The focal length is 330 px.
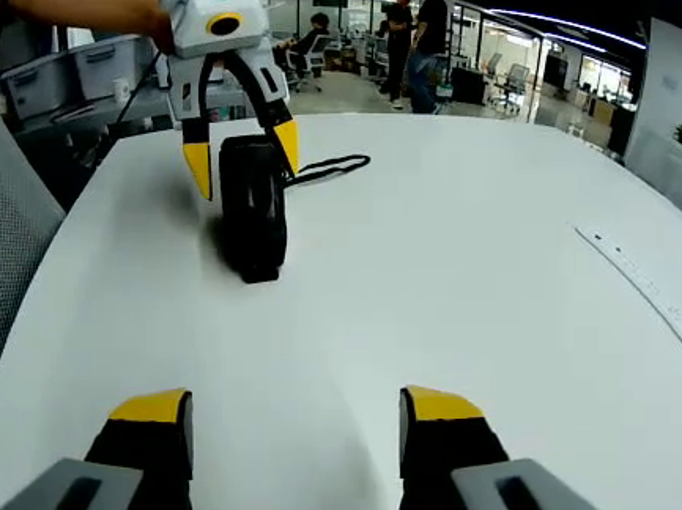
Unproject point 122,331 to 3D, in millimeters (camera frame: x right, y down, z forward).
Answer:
(-139, 52, 178)

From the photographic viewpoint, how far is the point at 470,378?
0.18 m

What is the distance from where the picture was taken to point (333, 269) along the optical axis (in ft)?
0.81

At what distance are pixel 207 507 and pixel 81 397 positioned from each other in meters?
0.10

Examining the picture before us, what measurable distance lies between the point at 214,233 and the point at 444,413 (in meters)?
0.24

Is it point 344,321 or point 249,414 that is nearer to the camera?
point 249,414

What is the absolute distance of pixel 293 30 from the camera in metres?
4.82

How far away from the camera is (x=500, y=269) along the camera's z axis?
0.26 m

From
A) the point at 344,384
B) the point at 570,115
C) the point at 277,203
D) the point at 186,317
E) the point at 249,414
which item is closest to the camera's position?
the point at 249,414

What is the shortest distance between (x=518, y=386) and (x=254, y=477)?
0.16 m

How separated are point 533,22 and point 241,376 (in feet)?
23.42

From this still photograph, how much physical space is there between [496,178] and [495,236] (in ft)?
0.53

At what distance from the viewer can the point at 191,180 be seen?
34.7cm

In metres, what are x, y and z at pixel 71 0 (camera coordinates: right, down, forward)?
(-0.252, -0.247, 0.168)

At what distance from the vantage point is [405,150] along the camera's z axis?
46.6 cm

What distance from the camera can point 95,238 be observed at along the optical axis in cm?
24.8

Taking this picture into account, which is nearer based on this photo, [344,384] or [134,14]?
[344,384]

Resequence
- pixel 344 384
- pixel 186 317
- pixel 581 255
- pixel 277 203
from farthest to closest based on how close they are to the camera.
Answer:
pixel 581 255 > pixel 277 203 > pixel 186 317 > pixel 344 384

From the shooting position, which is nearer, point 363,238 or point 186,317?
point 186,317

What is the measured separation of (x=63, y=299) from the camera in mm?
186

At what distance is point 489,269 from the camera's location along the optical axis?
0.26m

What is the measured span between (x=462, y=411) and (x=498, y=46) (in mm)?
6511

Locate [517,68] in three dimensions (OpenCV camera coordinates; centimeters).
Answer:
(309.9, -303.7, 441.9)
